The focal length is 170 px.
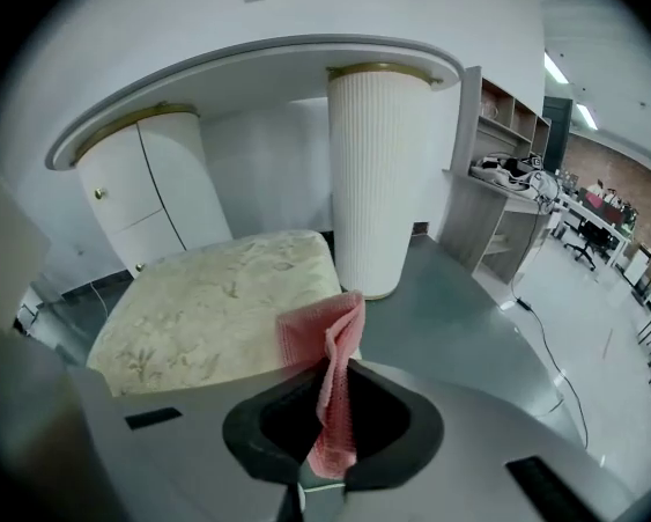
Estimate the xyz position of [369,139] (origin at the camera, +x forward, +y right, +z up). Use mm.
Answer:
(361, 100, 290)

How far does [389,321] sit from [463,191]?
86.3 cm

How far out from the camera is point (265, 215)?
908 millimetres

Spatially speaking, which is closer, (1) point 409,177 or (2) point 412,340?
(1) point 409,177

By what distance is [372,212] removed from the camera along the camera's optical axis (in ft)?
1.557

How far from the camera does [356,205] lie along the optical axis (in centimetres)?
48.5

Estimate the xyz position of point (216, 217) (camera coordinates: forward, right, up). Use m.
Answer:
(0.544, -0.373, 0.154)

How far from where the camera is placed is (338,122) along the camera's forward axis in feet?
1.253

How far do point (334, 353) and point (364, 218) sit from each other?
0.455 meters

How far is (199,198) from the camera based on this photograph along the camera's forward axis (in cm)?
45.5

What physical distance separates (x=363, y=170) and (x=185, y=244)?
532 millimetres

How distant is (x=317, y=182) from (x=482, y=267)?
1479mm

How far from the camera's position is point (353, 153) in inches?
15.85

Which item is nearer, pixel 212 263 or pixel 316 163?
pixel 212 263

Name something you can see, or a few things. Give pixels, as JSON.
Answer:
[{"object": "seat", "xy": [213, 307]}, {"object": "pink cloth", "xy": [337, 406]}]

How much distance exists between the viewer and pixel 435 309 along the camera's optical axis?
1.948 feet

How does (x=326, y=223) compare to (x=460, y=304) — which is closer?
(x=460, y=304)

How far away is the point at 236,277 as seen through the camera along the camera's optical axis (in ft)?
0.611
